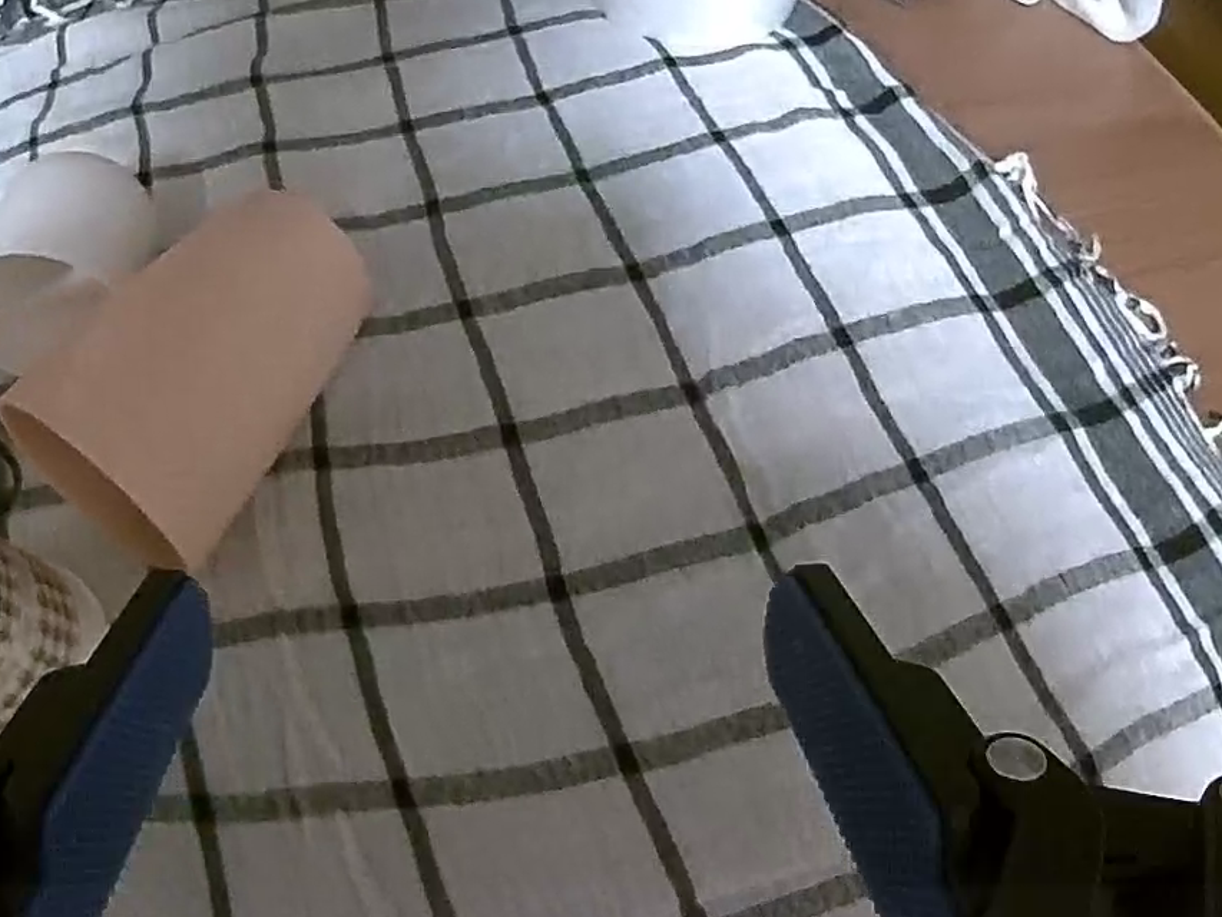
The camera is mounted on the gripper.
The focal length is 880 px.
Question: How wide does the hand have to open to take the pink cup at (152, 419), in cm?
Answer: 6.6 cm

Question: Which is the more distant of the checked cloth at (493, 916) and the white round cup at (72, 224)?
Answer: the white round cup

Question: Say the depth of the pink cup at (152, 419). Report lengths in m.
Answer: 0.212 m

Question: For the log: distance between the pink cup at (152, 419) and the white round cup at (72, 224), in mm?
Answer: 93 mm

